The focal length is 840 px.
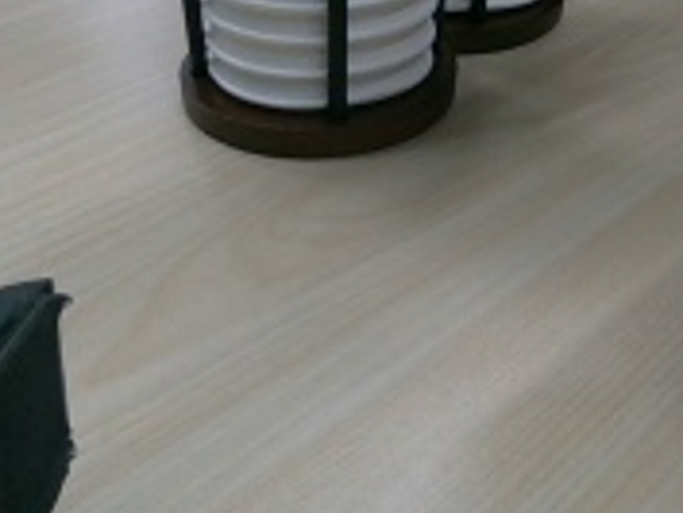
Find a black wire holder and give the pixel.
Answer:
[314,121]

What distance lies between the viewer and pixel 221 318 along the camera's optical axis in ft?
0.748

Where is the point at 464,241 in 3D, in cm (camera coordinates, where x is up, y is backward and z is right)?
(0.5, -25.4, 3.7)

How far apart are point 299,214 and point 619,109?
5.34 inches

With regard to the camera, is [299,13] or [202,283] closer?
[202,283]

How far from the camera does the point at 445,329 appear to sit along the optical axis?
224 mm

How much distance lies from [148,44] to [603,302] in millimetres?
237

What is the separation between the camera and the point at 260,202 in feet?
0.891

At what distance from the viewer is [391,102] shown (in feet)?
0.972

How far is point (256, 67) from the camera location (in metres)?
0.286

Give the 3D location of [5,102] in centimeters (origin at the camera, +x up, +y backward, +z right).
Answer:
(6.2, -33.1, -13.4)

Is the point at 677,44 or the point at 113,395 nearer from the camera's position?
the point at 113,395

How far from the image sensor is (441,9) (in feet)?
1.025

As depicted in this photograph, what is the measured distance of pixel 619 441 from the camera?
19.4cm

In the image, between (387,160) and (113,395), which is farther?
(387,160)

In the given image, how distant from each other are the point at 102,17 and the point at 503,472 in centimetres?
30.8

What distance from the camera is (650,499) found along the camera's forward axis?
181 mm

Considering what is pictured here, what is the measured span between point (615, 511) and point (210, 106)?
0.630 ft
